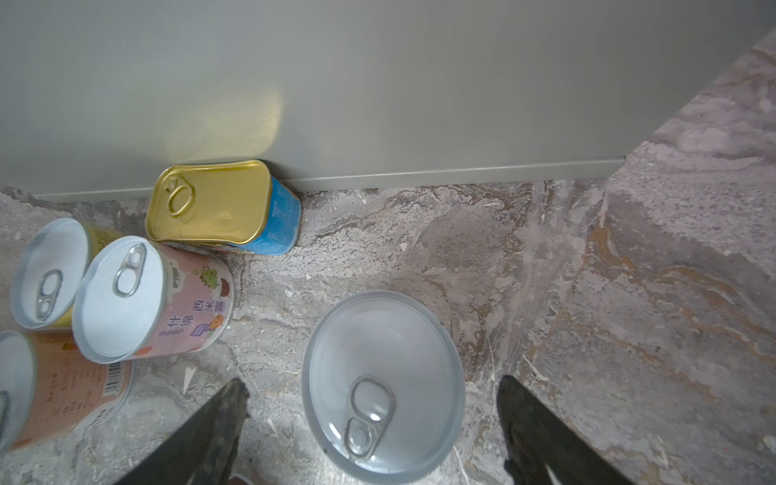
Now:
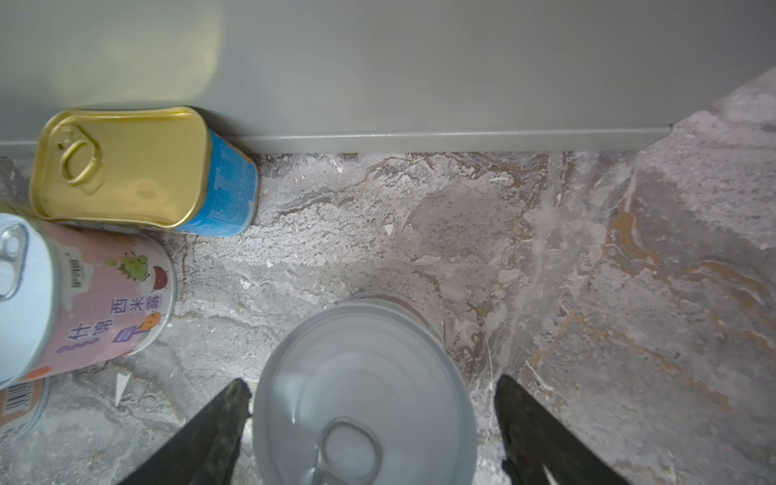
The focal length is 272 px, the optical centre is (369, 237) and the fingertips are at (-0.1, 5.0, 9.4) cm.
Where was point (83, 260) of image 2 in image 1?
[180, 269]
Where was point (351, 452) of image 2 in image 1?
[372, 400]
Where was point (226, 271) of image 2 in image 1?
[274, 283]
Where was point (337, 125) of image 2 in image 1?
[362, 168]
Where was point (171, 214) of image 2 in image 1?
[242, 235]
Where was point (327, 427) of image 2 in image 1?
[355, 383]
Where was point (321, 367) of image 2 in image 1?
[349, 342]
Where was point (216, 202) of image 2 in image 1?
[273, 226]
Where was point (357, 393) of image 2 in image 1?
[377, 357]
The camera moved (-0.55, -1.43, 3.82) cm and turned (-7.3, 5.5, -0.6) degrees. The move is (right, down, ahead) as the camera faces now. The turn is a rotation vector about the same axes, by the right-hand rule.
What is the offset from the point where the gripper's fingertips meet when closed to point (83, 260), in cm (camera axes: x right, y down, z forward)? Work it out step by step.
In image 1: (180, 269)
Lens distortion: small
Corrected for the turn = (180, 269) rotated by (7.3, -5.5, 0.6) degrees = (140, 233)
Shift in x = 140 − 83 = 57 px
Pixels from centre = 140 − 369 = -229 px
Depth = (focal length × move right − pixels from centre × move ahead) / shift = (272 × (-0.55) − (-229) × 3.82) / 57 = (-149.6 − (-874.78)) / 57 = 725.18 / 57 = 12.7 cm
Right of the camera = (x − centre x) × depth / focal length = (83 − 369) × 12.7 / 272 = -13.4 cm
Down from the camera = (y − centre y) × depth / focal length = (260 − 237) × 12.7 / 272 = 1.1 cm
From the fingertips = (right, down, depth) − fingertips = (-13.4, 1.1, 12.7) − (-0.1, 5.0, 9.4) = (-13.3, -3.9, 3.3) cm
Would the fingertips close on that exact spot? no
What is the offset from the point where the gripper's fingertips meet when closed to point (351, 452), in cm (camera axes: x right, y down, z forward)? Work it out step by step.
In image 1: (372, 400)
Lens distortion: small
Corrected for the turn = (372, 400) rotated by (7.3, -5.5, 0.6) degrees = (345, 356)
Shift in y = 356 − 452 = -96 px
Pixels from centre = 356 − 237 = 119 px
Depth = (focal length × move down − pixels from centre × move ahead) / shift = (272 × (-1.43) − 119 × 3.82) / (-96) = (-388.96 − 454.58) / (-96) = -843.54 / (-96) = 8.8 cm
Right of the camera ≈ -0.6 cm
Down from the camera ≈ 6.5 cm
From the fingertips = (right, down, depth) − fingertips = (-0.6, 6.5, 8.8) − (-0.1, 5.0, 9.4) = (-0.5, 1.5, -0.6) cm
Would the fingertips close on that exact spot? maybe
